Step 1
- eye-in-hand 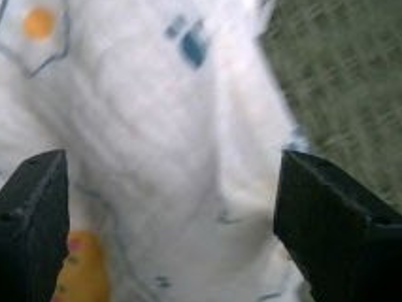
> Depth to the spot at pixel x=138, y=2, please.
It's roughly 10.9 centimeters from the lens.
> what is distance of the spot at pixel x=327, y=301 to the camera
The camera is 8.5 centimeters from the spot at pixel x=327, y=301.
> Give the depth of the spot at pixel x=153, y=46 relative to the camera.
The camera is 10.9 centimeters from the spot at pixel x=153, y=46.
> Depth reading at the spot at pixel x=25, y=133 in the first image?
Depth: 12.0 centimeters.
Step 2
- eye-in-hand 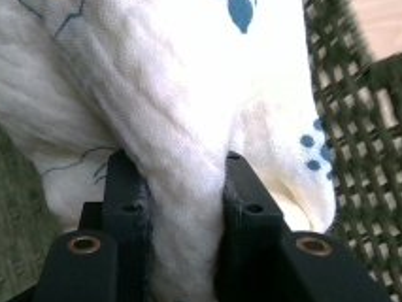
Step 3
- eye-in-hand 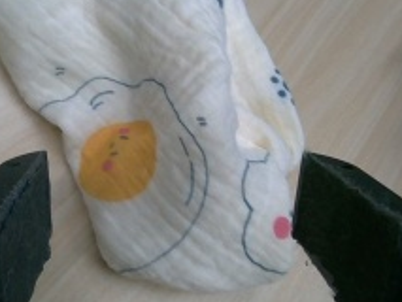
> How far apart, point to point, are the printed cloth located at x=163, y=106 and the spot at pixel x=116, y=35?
It comes to 3.5 centimeters.
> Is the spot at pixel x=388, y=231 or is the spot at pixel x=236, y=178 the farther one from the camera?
My answer is the spot at pixel x=236, y=178.
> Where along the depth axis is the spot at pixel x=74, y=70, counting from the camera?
15.3 centimeters or so.
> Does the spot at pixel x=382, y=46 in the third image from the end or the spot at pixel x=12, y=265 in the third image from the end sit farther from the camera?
The spot at pixel x=382, y=46 in the third image from the end, I'd say.
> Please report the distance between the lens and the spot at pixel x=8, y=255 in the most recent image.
Maybe 6.9 centimeters.
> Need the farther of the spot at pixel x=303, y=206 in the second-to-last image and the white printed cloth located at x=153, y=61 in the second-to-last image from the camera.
The spot at pixel x=303, y=206 in the second-to-last image is more distant.
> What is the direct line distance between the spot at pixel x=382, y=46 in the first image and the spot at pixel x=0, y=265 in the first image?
16.5 centimeters
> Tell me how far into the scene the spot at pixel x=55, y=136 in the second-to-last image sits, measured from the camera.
The camera is 9.9 centimeters from the spot at pixel x=55, y=136 in the second-to-last image.
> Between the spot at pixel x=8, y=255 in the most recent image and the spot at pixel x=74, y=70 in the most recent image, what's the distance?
10.0 centimeters or so.
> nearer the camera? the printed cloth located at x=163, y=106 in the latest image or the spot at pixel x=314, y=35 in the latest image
The printed cloth located at x=163, y=106 in the latest image is nearer.
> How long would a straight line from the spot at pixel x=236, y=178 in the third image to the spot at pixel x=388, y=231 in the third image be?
That's roughly 7.0 centimeters.
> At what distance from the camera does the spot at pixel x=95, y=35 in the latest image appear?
Its depth is about 15.3 centimeters.
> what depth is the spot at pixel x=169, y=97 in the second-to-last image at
Its depth is about 8.1 centimeters.
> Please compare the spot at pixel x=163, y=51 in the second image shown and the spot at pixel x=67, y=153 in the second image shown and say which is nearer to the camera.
Pretty sure it's the spot at pixel x=163, y=51 in the second image shown.
